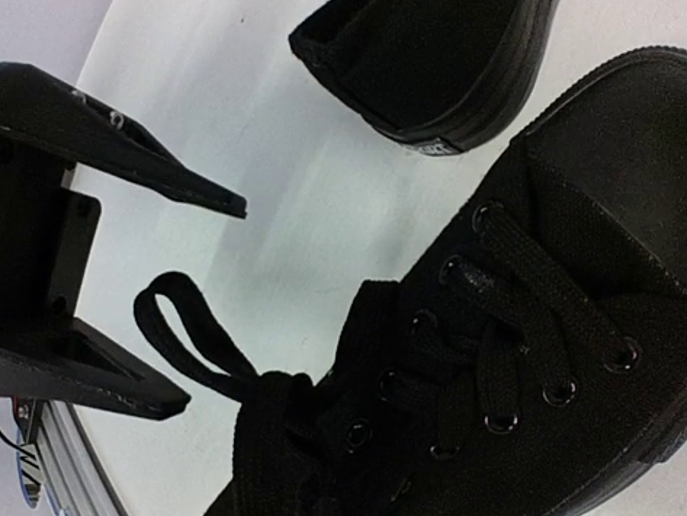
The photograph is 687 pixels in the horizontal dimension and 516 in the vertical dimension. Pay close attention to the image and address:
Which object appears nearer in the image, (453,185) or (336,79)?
(336,79)

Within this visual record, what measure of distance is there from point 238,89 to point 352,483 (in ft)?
0.763

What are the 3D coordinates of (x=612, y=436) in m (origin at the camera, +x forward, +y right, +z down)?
(0.099, 0.062, 0.041)

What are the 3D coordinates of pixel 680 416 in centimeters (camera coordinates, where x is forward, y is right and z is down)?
(9.3, 7.7, 3.5)

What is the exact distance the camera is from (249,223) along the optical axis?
9.89 inches

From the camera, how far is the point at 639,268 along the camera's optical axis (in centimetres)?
9.4

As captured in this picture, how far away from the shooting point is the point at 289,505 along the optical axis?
0.086 meters

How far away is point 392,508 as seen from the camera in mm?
118

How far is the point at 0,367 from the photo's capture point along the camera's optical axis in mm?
119

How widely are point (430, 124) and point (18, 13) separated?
55.5cm

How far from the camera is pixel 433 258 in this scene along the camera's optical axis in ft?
0.430

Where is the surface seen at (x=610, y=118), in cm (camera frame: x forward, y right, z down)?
(10.2, 6.2, -3.2)

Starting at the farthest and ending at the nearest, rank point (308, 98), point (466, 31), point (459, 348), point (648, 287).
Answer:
1. point (308, 98)
2. point (466, 31)
3. point (459, 348)
4. point (648, 287)

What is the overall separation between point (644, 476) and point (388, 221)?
129 mm

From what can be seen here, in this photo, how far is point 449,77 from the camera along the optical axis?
14.3cm

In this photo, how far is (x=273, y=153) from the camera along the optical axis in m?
0.247

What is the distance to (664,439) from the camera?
3.74 inches

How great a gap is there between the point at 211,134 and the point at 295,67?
0.073 metres

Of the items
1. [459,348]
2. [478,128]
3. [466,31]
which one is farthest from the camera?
[478,128]

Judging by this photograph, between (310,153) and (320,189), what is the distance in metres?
0.021

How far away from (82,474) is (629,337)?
1.244ft

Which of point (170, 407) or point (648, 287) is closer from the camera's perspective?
point (648, 287)

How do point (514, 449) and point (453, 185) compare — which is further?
point (453, 185)
